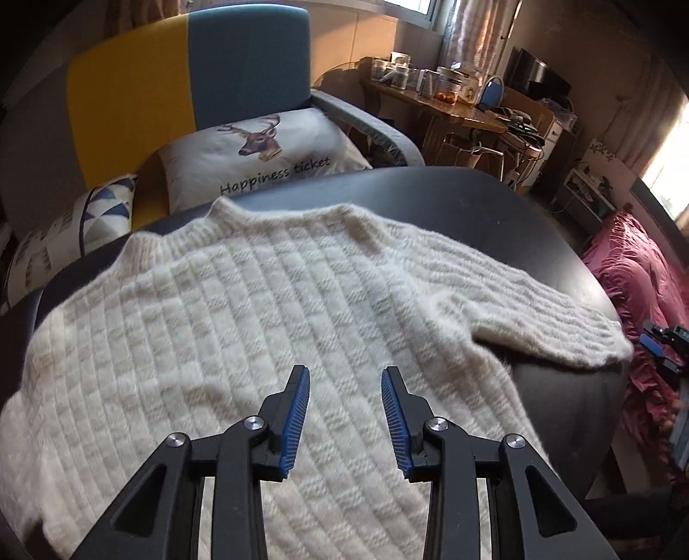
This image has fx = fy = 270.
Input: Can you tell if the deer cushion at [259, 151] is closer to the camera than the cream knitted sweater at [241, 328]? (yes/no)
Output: no
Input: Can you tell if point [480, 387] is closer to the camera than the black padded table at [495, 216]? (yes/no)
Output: yes
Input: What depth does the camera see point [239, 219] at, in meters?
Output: 0.248
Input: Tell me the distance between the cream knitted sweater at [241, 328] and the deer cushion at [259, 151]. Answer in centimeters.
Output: 51.1
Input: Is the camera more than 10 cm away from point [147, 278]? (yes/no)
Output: yes
